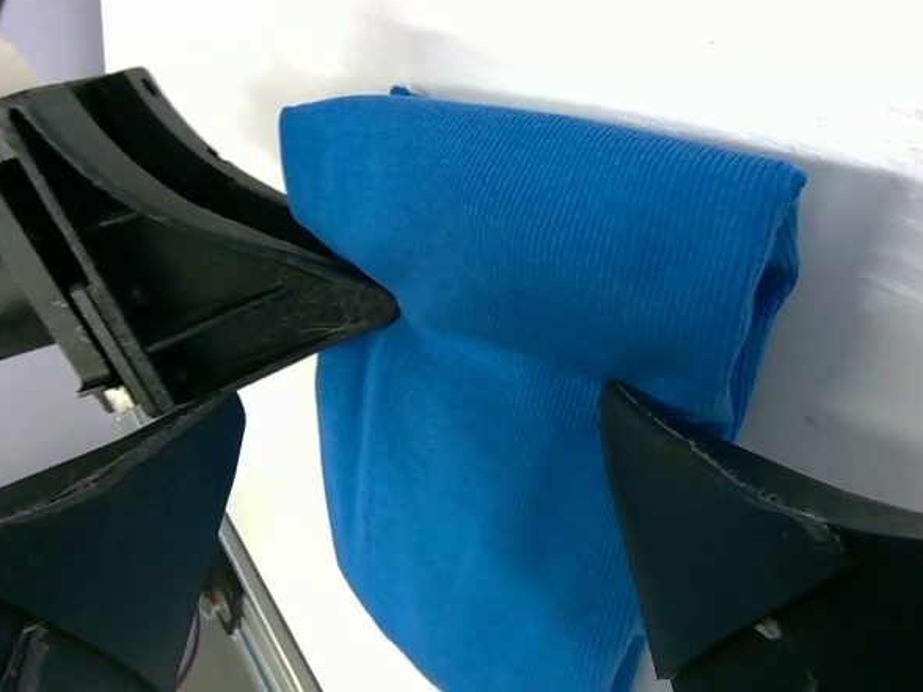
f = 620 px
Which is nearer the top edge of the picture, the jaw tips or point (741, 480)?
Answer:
the jaw tips
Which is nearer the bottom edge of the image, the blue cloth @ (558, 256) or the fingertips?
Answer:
the fingertips
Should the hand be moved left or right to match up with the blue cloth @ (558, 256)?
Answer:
right
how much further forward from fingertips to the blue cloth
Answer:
0.6 in
